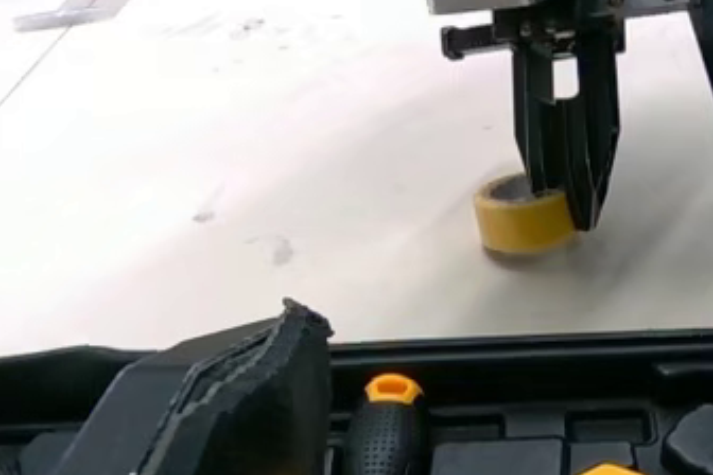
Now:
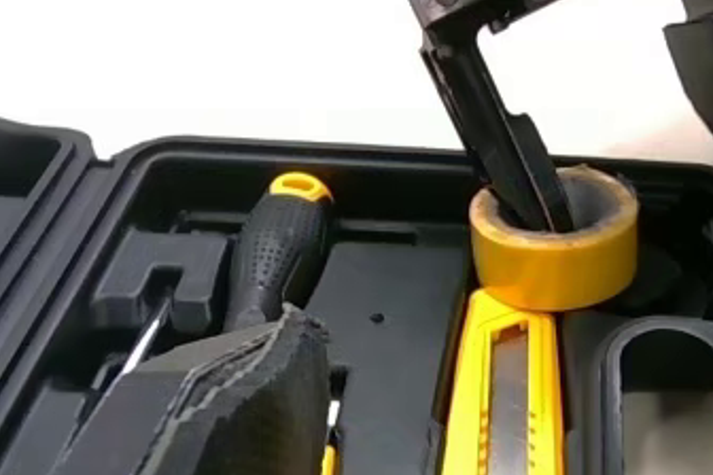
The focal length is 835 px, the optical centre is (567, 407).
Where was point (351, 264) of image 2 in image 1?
[455, 465]
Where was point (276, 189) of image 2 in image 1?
[374, 396]
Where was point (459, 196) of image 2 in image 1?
[541, 375]
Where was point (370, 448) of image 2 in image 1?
out of view
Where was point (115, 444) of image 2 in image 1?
on the gripper
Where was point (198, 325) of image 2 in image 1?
out of view
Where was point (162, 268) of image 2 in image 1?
out of view
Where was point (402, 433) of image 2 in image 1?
out of view
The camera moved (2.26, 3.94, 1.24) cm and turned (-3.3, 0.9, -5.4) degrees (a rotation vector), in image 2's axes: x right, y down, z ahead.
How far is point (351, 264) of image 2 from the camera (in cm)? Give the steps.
Match in image 1: (455, 465)
Lens distortion: small
With the camera's turn undone = (455, 465) rotated by (3.3, -0.9, 5.4) degrees = (439, 406)
Disparity in y = 406 − 264 = 142 px
Pixels from centre = 406 − 407 = -1 px
Depth = (focal length × move down − pixels from centre × move ahead) ÷ disparity = (835 × 3.94 − (-1) × 1.24) ÷ 142 = (3289.9 − (-1.24)) ÷ 142 = 3291.14 ÷ 142 = 23.2 cm
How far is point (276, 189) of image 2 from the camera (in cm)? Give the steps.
Match in image 1: (374, 396)
Lens distortion: small
With the camera's turn undone = (374, 396) rotated by (3.3, -0.9, 5.4) degrees = (364, 329)
Disparity in y = 329 − 189 = 140 px
Pixels from centre = 329 − 407 = -78 px
Depth = (focal length × move down − pixels from centre × move ahead) ÷ disparity = (835 × 3.94 − (-78) × 1.24) ÷ 140 = (3289.9 − (-96.72)) ÷ 140 = 3386.62 ÷ 140 = 24.2 cm
